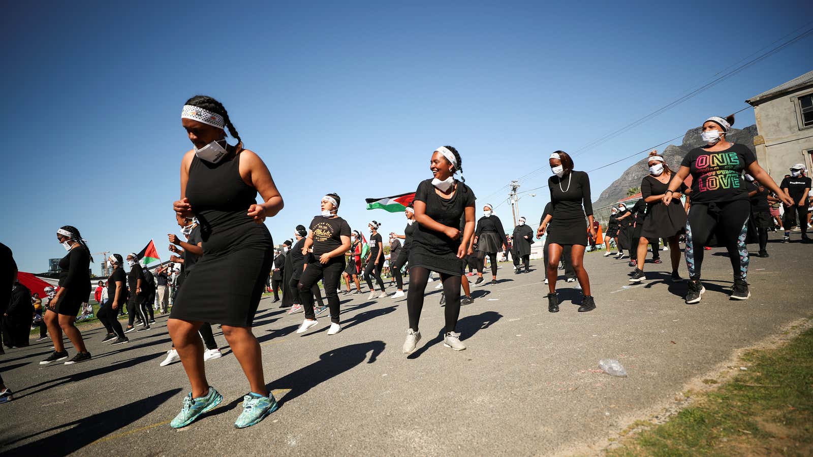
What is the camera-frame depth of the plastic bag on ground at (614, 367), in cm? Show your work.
Opposite edges: (599, 366), (625, 369)
True size parallel to the image plane ~ 19.1 cm
Size in the image = sqrt((625 - 599)**2 + (369 - 366)**2) = 26 px
Focal length ~ 380 px
Depth = focal length * true size / size in the image = 380 * 19.1 / 26 = 279.2 cm
